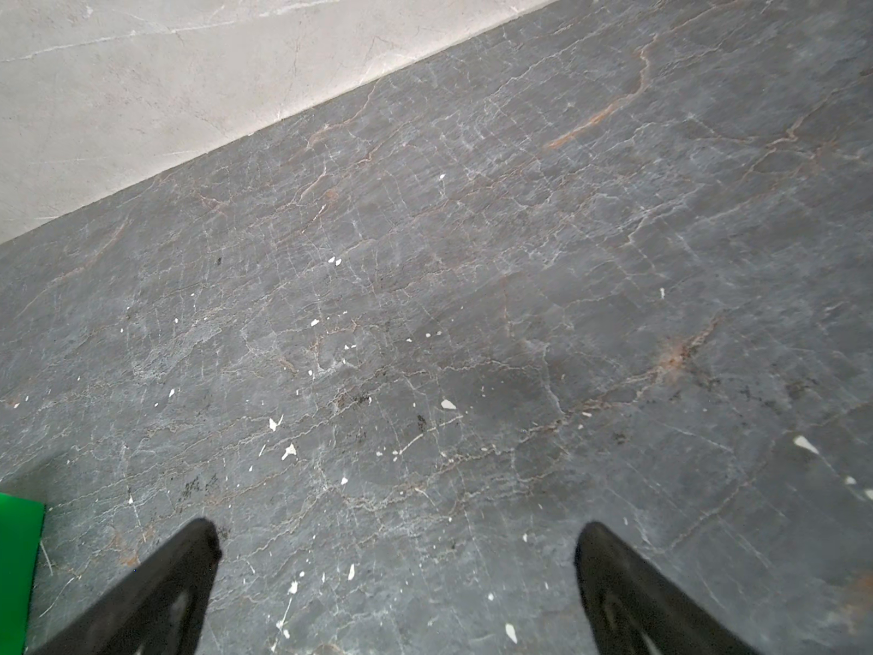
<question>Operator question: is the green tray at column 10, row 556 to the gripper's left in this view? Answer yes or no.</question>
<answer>yes</answer>
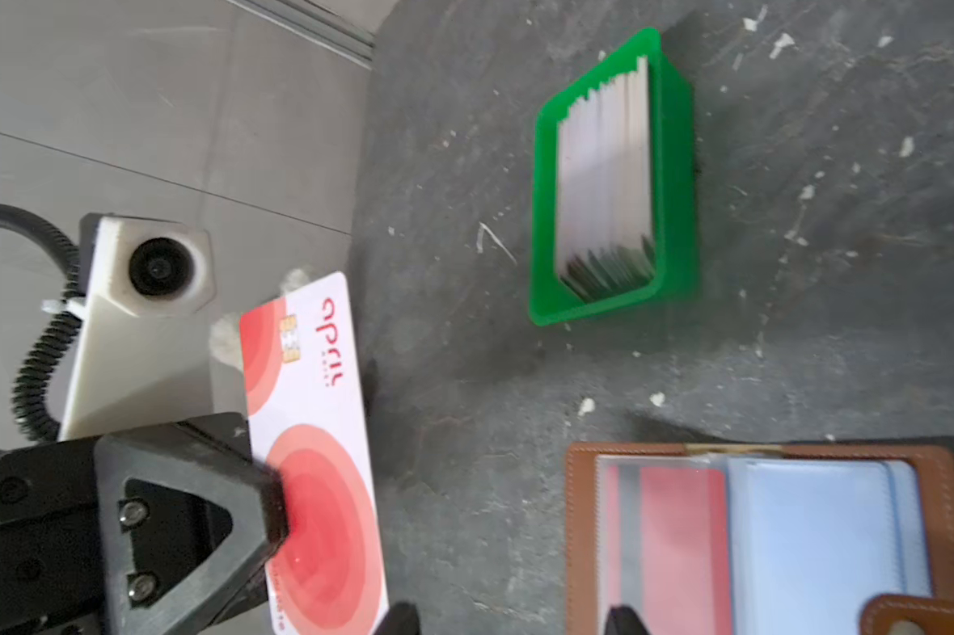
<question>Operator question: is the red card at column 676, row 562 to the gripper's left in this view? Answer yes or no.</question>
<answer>no</answer>
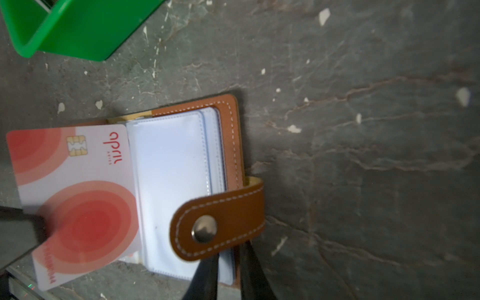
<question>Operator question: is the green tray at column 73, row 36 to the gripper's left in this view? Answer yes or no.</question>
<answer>yes</answer>
